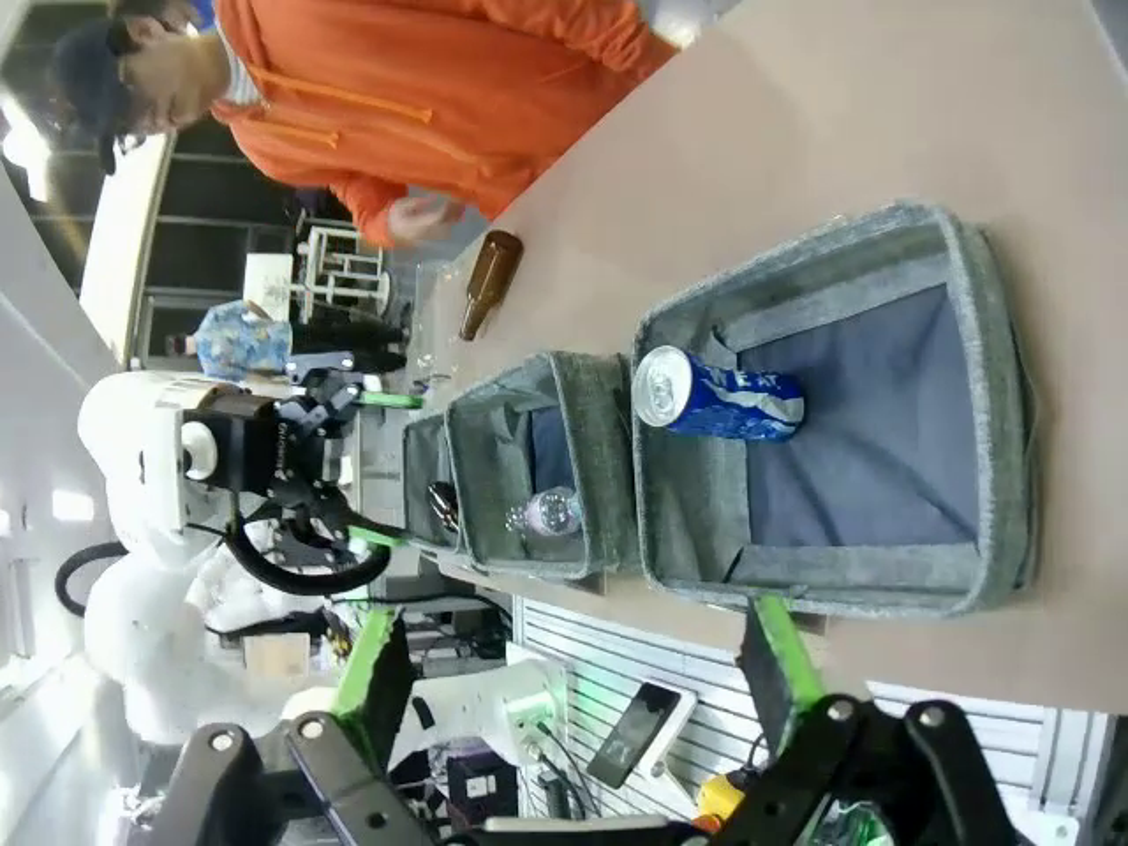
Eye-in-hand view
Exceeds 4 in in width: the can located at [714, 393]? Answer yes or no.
No
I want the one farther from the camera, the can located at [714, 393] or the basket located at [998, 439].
can
